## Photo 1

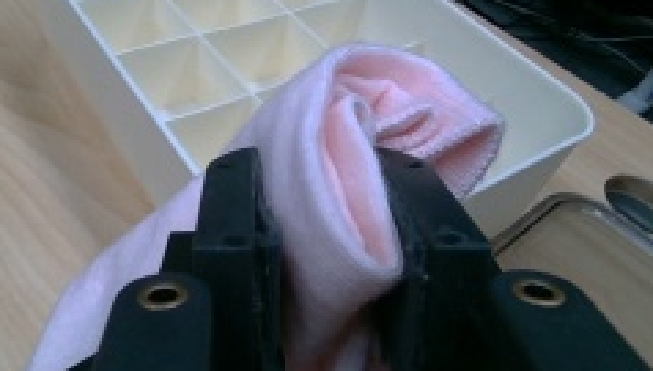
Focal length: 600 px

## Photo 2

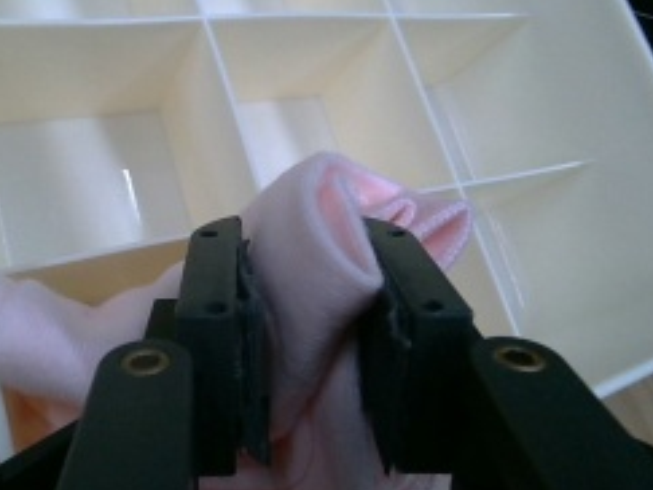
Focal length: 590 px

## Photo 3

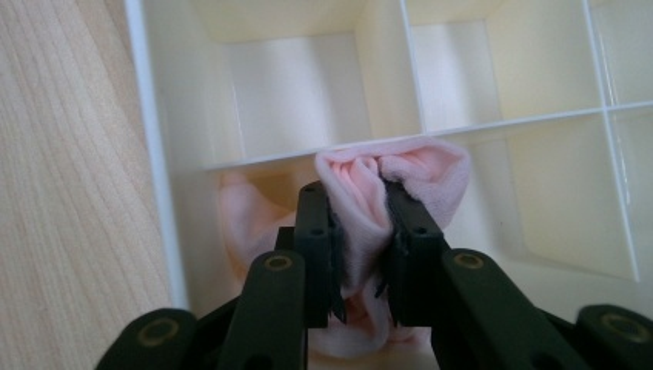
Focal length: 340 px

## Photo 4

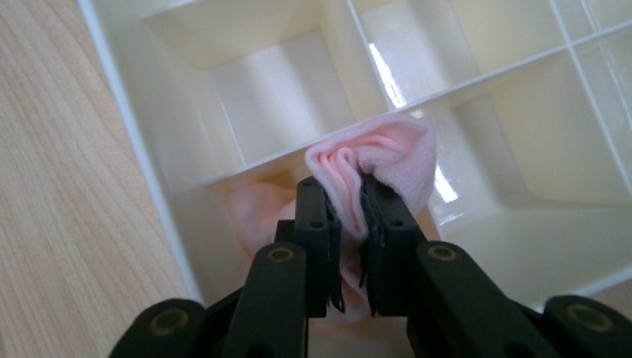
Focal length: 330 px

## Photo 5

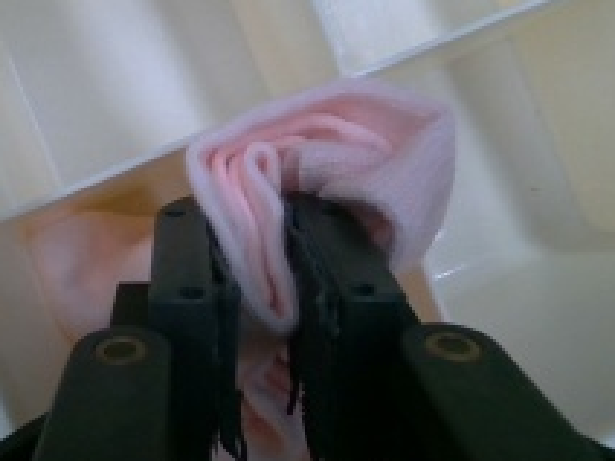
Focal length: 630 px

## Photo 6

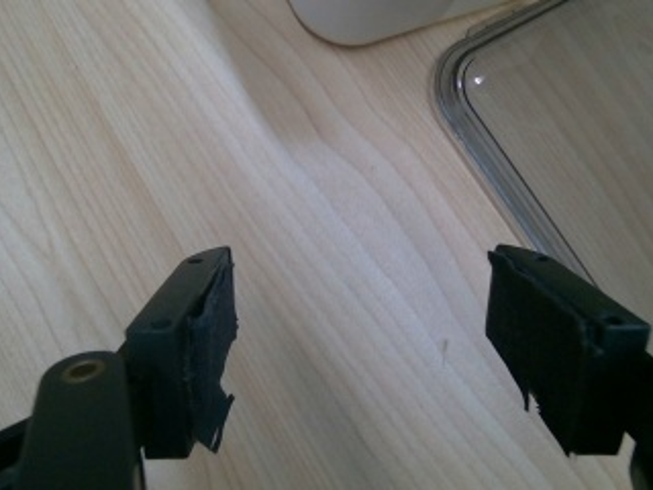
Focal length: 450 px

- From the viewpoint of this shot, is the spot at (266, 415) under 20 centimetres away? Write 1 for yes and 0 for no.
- 1
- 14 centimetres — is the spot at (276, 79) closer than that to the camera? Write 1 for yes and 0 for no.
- 0
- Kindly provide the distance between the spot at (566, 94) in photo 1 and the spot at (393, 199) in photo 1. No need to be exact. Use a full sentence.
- A straight line from the spot at (566, 94) in photo 1 to the spot at (393, 199) in photo 1 would be 25 centimetres long.
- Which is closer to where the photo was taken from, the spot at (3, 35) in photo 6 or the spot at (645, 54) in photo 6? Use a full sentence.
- Out of the spot at (3, 35) in photo 6 and the spot at (645, 54) in photo 6, closest to the camera is the spot at (3, 35) in photo 6.
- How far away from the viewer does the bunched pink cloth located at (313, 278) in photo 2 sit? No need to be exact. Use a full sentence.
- The camera sees the bunched pink cloth located at (313, 278) in photo 2 at a depth of 8 centimetres.
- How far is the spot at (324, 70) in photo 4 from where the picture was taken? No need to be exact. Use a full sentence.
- The spot at (324, 70) in photo 4 has a depth from the camera of 15 centimetres.
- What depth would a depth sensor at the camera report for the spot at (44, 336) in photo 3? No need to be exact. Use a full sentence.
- The spot at (44, 336) in photo 3 sits 13 centimetres from the camera.
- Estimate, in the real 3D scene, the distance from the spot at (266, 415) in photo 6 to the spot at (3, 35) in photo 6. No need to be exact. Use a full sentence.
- In the real scene, the spot at (266, 415) in photo 6 and the spot at (3, 35) in photo 6 are separated by 17 centimetres, point to point.
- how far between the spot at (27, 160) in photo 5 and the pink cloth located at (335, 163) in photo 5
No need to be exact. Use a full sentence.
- The distance separating the spot at (27, 160) in photo 5 and the pink cloth located at (335, 163) in photo 5 is roughly 8 centimetres.
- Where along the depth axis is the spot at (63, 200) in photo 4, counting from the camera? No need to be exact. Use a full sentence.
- Seen from the camera, the spot at (63, 200) in photo 4 lies at a depth of 15 centimetres.
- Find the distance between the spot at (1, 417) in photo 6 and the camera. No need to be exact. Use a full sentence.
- The spot at (1, 417) in photo 6 is at a depth of 13 centimetres.
